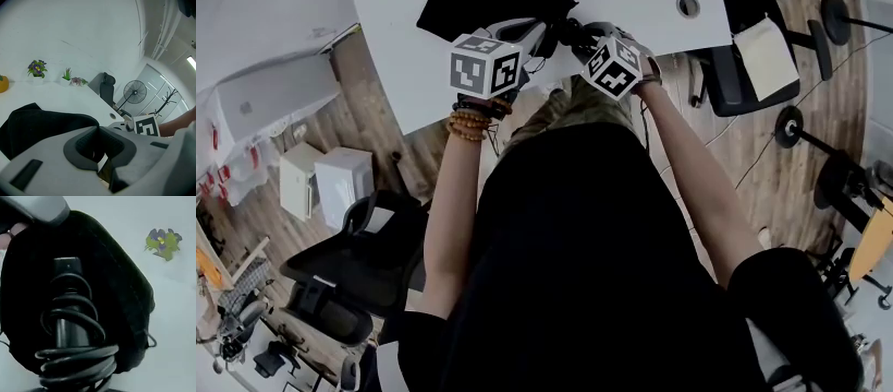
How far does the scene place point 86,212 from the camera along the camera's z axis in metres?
0.656

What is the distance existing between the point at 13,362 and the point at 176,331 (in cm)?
29.9

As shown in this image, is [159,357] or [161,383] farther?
[159,357]

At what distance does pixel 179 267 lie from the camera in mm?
457

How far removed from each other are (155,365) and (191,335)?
0.422ft

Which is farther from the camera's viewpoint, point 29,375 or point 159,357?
point 159,357

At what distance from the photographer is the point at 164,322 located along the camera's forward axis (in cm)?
26.5

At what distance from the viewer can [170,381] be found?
0.511ft

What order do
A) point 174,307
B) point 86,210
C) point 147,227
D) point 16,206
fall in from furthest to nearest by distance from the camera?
point 86,210 → point 147,227 → point 174,307 → point 16,206

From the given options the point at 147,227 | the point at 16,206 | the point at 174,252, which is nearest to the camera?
the point at 16,206

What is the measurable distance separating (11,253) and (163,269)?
46.0cm

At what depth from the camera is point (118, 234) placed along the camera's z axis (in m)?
0.588

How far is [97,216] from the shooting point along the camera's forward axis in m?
0.623

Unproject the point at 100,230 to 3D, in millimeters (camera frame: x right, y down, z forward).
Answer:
(2, -44, 92)

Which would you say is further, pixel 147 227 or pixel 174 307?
pixel 147 227

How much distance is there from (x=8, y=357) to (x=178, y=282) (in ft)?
1.759

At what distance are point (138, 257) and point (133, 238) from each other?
0.251 ft

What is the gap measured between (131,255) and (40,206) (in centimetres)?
54.5

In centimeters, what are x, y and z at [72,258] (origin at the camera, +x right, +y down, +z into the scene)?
(-1.8, -2.7, 9.8)

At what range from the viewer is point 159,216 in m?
0.447

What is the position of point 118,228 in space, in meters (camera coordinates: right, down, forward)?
(0.095, -0.290, 0.577)

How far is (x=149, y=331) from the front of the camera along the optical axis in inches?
9.28

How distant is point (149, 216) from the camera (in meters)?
0.471
